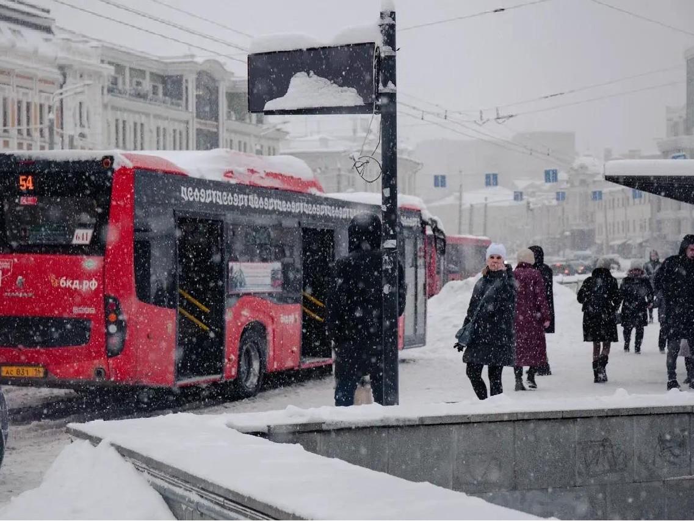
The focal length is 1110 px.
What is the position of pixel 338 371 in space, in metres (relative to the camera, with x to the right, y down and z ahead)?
(-0.07, 0.87, 8.64)

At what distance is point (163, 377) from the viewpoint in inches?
494

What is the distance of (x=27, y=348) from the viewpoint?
12.2m

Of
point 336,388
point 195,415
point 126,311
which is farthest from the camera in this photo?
point 126,311

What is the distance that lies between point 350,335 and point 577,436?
2179 mm

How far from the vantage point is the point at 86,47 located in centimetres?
6178

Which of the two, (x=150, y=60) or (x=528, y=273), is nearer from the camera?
(x=528, y=273)

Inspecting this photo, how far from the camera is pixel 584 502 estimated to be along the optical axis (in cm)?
709

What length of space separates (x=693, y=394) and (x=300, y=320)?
893 cm

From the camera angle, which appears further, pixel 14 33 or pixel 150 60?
pixel 150 60

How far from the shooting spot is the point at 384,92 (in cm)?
912

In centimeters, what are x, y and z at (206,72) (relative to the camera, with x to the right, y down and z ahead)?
(-955, -1269, 7506)

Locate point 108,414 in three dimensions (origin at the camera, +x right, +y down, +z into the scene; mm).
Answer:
(-2835, 1827, 13164)

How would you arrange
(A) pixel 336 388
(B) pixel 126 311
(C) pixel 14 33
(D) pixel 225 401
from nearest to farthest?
(A) pixel 336 388, (B) pixel 126 311, (D) pixel 225 401, (C) pixel 14 33

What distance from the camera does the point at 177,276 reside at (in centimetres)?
1276

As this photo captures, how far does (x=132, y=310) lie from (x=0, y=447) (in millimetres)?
3978

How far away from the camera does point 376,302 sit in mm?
8703

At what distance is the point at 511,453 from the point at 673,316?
7031 millimetres

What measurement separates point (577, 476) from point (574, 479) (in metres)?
0.03

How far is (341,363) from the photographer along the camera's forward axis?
8641 millimetres

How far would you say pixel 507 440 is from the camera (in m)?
6.83

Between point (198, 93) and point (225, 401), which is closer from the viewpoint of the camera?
point (225, 401)

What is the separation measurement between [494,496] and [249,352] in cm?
827
